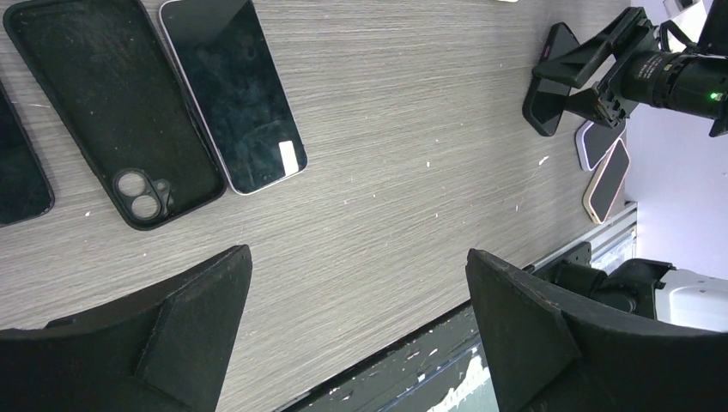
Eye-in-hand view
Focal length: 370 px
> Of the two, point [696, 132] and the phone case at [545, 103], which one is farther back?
Comparing the phone case at [545, 103] and point [696, 132], the more distant object is point [696, 132].
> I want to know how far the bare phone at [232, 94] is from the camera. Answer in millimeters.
Seen from the camera, the bare phone at [232, 94] lies at a depth of 285 mm.
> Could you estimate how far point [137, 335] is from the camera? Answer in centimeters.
From the viewpoint of this photo, point [137, 335] is 7.5 cm away.
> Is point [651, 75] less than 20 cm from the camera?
No
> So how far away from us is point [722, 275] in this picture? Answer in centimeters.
The z-distance from the camera to point [722, 275] is 67.6 cm.
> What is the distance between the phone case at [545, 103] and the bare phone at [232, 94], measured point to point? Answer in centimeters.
The vector from the phone case at [545, 103] to the bare phone at [232, 94] has a length of 42.5 cm.
